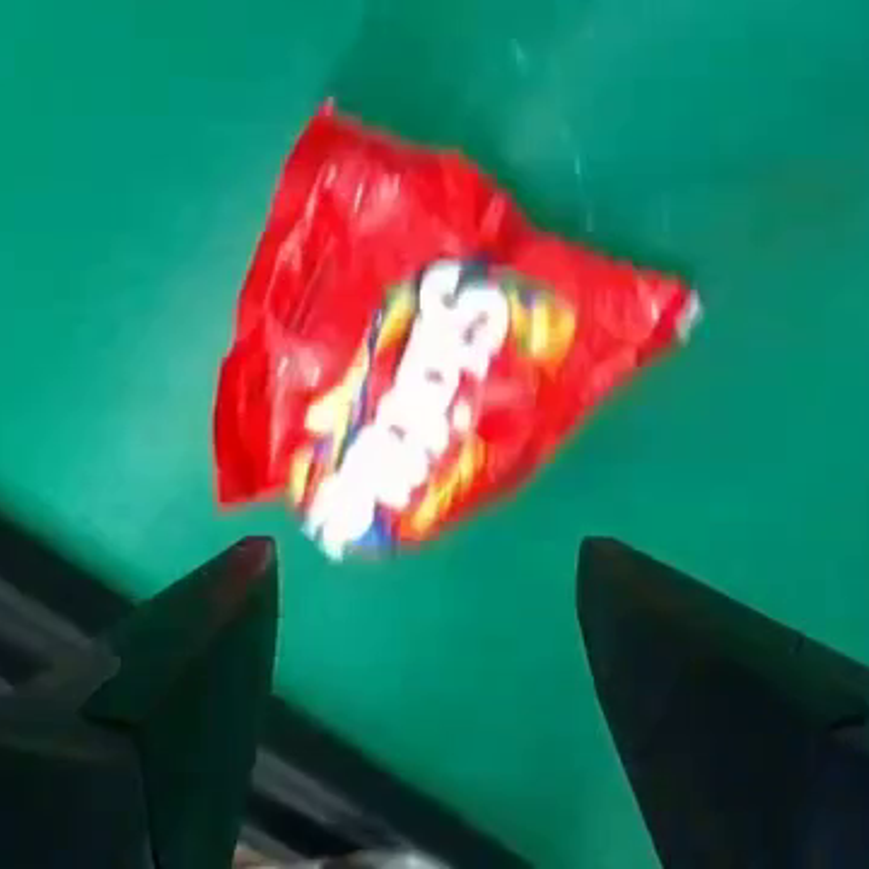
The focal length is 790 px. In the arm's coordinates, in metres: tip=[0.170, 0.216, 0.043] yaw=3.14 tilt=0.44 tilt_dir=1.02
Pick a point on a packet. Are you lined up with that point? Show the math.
Packet: at (423, 363)
Going straight down, the gripper lands at: (467, 451)
Offset right in the picture: about -0.009 m
Offset up in the picture: about 0.013 m
Picture right, in the arm's axes = (cos(yaw), sin(yaw)) = (cos(3.14), sin(3.14)) = (-1.000, 0.002)
Picture up, in the arm's axes = (-sin(yaw), cos(yaw)) = (-0.002, -1.000)
Move = offset right * picture right + offset up * picture up = -0.009 * (-1.000, 0.002) + 0.013 * (-0.002, -1.000) = (0.009, -0.013) m
Target = tip + move = (0.170, 0.216) + (0.009, -0.013) = (0.179, 0.203) m
Distance to move = sqrt(0.009^2 + (-0.013)^2) = 0.016 m
Lined up (within 0.02 m)? 0.016 < 0.02, so yes
